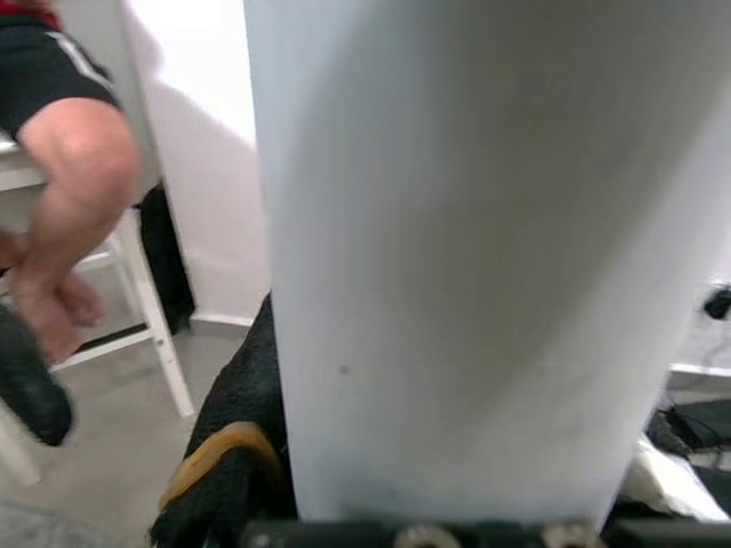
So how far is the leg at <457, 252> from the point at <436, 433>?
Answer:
About 2.7 centimetres.
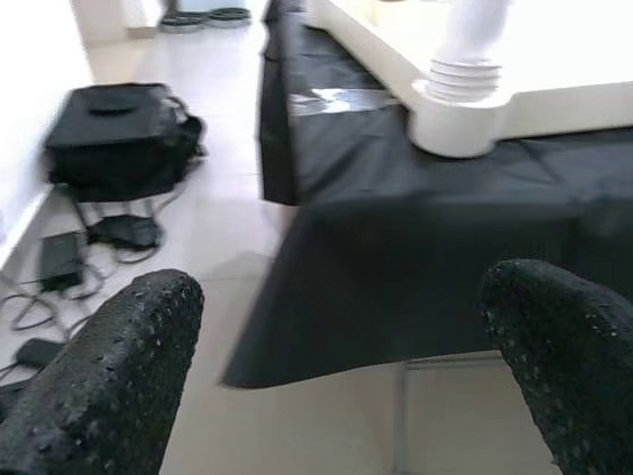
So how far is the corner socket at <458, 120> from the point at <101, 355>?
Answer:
About 25.3 centimetres.
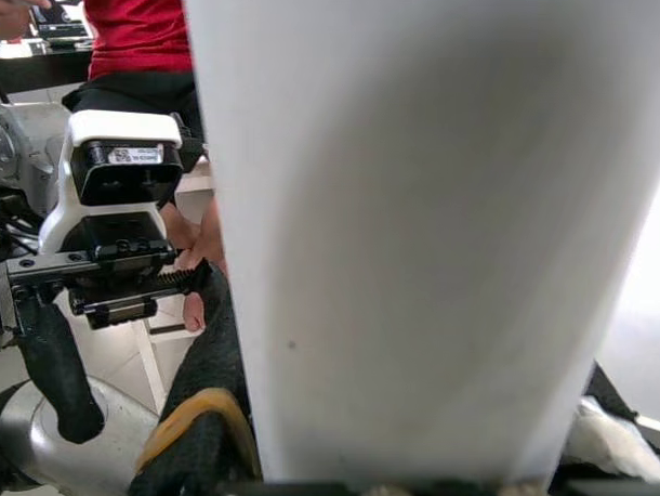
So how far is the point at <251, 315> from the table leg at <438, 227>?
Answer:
About 3.2 centimetres.
